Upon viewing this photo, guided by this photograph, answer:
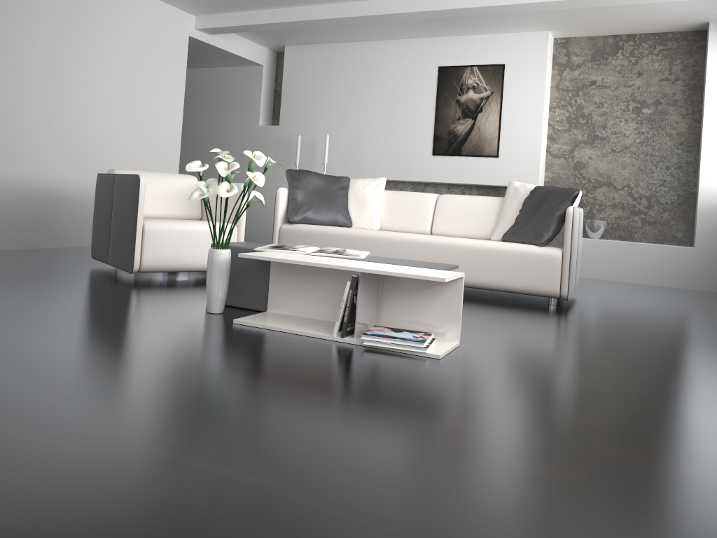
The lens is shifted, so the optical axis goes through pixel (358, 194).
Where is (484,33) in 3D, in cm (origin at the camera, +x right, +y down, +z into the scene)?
(136, -174, 665)

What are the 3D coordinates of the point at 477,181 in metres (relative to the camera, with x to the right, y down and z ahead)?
(1.29, -0.14, 6.66)

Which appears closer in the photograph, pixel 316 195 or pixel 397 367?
pixel 397 367

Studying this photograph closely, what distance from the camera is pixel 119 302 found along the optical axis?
10.1ft

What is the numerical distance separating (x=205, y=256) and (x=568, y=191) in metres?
2.46

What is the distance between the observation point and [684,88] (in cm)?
607

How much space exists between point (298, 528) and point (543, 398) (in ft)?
3.71

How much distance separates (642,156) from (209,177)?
530 centimetres

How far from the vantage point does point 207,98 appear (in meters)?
8.36

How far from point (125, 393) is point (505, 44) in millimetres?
5758

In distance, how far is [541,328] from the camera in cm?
321

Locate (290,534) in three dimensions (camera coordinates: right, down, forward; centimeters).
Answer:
(-12, 59, 107)

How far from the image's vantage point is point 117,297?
3.22 metres

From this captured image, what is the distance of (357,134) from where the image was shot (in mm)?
7328

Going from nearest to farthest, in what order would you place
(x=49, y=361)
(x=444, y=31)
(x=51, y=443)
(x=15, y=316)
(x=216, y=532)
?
(x=216, y=532), (x=51, y=443), (x=49, y=361), (x=15, y=316), (x=444, y=31)

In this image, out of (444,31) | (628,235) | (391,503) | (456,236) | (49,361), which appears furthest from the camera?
(444,31)

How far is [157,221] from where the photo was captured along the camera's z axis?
3.87 m

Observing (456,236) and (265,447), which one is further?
(456,236)

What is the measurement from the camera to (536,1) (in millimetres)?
5150

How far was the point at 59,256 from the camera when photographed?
15.7 ft

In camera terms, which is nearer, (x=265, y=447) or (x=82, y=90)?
(x=265, y=447)

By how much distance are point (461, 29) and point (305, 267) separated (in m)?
4.40

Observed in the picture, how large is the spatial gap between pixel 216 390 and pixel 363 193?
3.40 m
